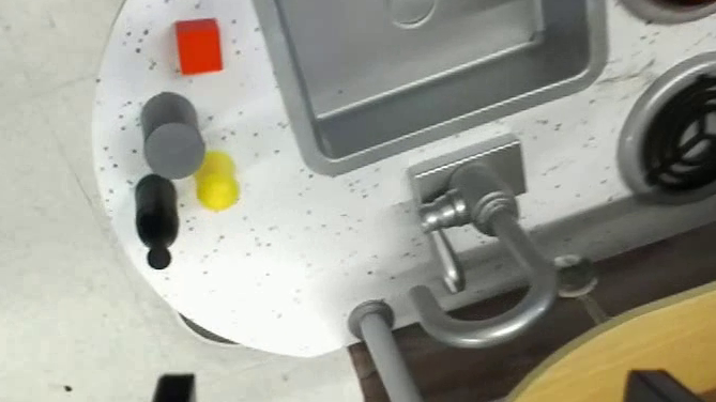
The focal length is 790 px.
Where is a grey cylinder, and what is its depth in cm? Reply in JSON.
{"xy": [173, 142], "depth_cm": 53.2}
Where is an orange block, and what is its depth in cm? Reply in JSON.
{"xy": [197, 33], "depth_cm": 54.3}
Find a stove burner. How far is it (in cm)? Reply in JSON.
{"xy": [705, 132], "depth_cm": 65.1}
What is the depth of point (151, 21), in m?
0.547
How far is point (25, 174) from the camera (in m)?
1.193
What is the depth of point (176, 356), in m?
1.414
